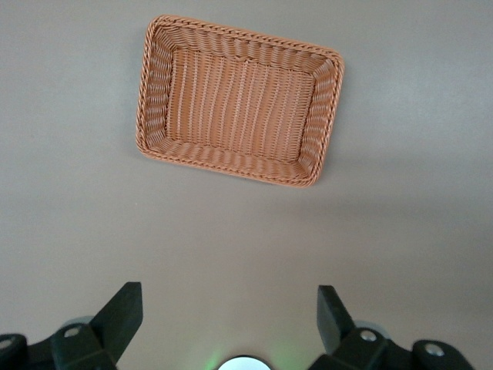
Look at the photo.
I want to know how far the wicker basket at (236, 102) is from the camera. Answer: about 57.9 cm
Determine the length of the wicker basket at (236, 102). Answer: about 34.4 cm
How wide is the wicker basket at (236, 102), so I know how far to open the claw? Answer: about 24.3 cm
